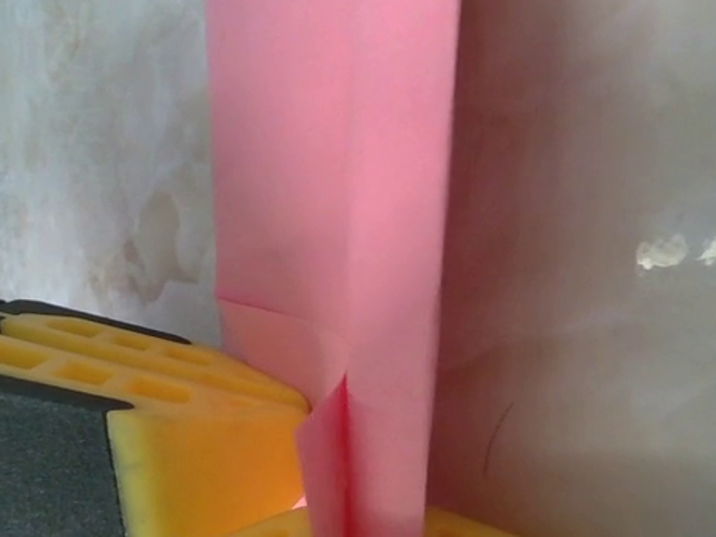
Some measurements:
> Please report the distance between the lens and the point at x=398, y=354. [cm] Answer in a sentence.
Along the camera's viewing axis, the point at x=398, y=354 is 6.9 centimetres out.
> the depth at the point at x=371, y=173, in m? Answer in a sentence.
Relative to the camera, the point at x=371, y=173 sits at a depth of 0.070 metres.
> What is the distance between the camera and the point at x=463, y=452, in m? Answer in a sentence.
The point at x=463, y=452 lies at roughly 0.092 metres from the camera.
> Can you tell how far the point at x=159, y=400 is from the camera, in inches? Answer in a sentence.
The point at x=159, y=400 has a depth from the camera of 3.6 inches.
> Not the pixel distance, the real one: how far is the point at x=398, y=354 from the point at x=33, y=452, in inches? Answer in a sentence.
Going straight from the point at x=398, y=354 to the point at x=33, y=452 covers 2.0 inches.
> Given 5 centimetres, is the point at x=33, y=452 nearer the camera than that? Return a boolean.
false
